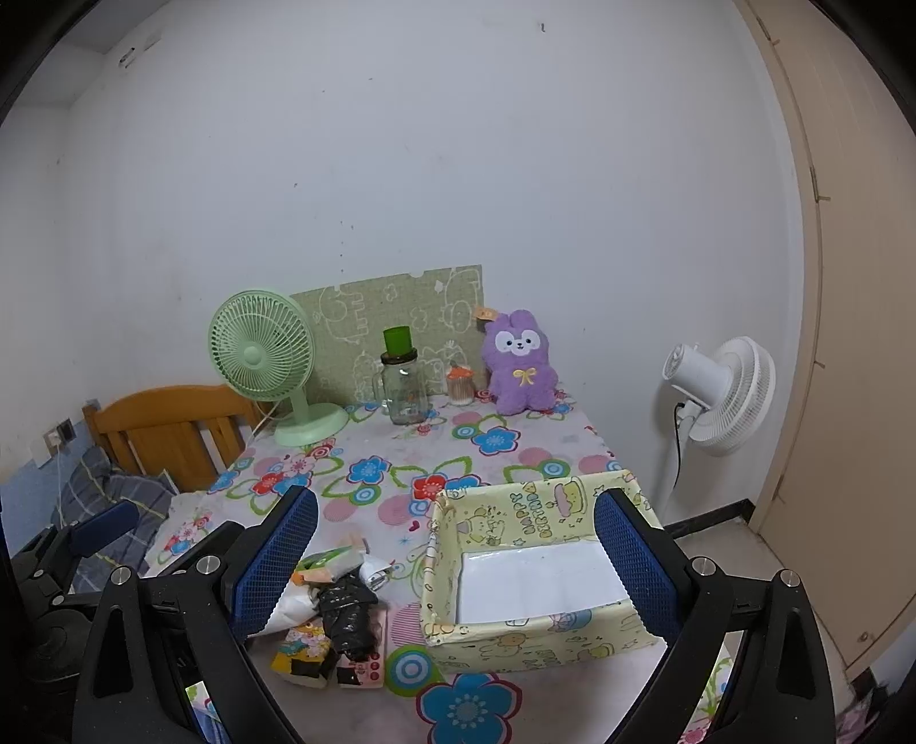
After a horizontal flip of the picture, which one should I tell a viewer is the rightmost, the white floor fan at <730, 386> or the purple plush rabbit?
A) the purple plush rabbit
B) the white floor fan
A
Which side of the photo is the light-green desk fan at <262, 347> not on, left or right?
A) left
B) right
B
Sweeping your eyes right to left across the picture, which one do you see second, the white floor fan at <730, 386> or the green lid?
A) the green lid
B) the white floor fan
A
If the purple plush rabbit and the light-green desk fan at <262, 347> were packed in a box in reverse order from how the photo shows them, which side would the light-green desk fan at <262, 347> be on, right or left?
A) right
B) left
A
